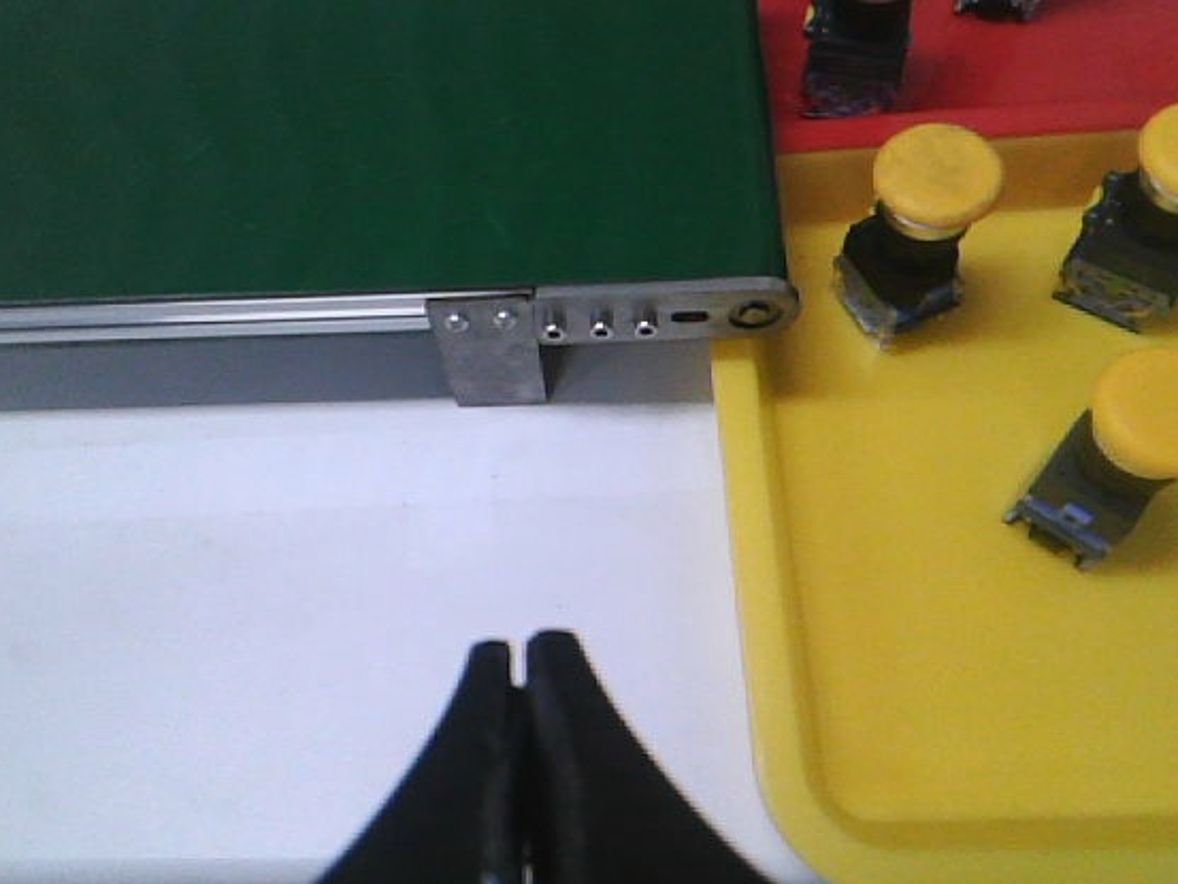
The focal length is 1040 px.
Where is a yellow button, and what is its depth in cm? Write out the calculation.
Pixel: (1149, 395)
Edge pixels: (1147, 350), (1147, 478)
Size in the image = 478 - 350 = 128 px
Real size ≈ 3.5 cm
Distance = focal length · real size / size in the image = 1040 · 3.5 / 128 = 28.4 cm
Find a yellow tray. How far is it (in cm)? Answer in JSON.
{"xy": [978, 708], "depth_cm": 31.7}
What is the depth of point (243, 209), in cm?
34.5
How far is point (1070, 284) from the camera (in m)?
0.37
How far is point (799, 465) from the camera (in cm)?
35.9
